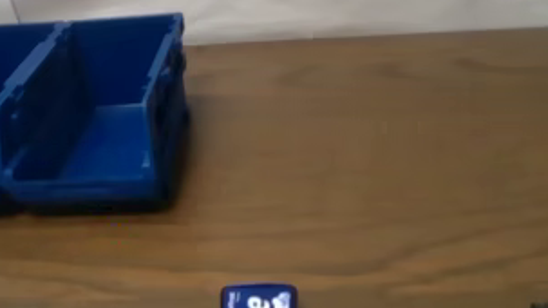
| the surface at column 489, row 96 behind the surface at column 456, row 285 (depth) | 170 millimetres |
| the surface at column 377, row 66 behind the surface at column 478, row 115 (depth) | 80 millimetres |
| the surface at column 538, row 173 behind the surface at column 523, row 269 (depth) | 72 millimetres |
| distance the surface at column 456, row 285 to the surface at column 538, row 173 | 127 millimetres |
| measured depth of the surface at column 188, row 292 | 335 millimetres |
| range the surface at column 489, row 96 to the surface at column 377, row 66 | 106 millimetres |
